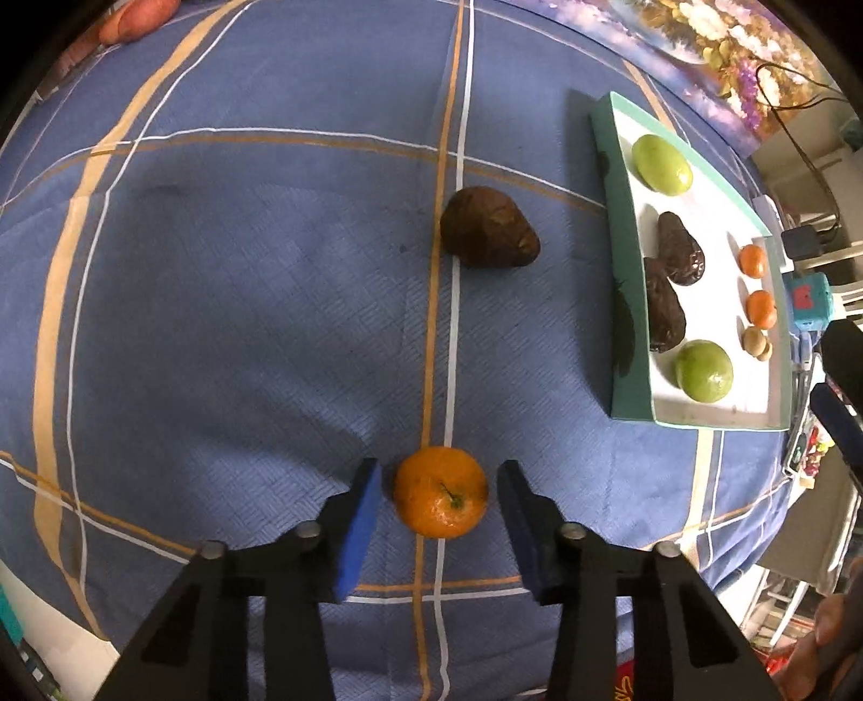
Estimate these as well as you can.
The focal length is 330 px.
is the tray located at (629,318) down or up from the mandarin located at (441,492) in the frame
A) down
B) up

B

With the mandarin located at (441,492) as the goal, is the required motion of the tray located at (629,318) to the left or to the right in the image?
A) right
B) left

B

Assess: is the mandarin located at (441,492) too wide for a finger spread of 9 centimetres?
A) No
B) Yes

A

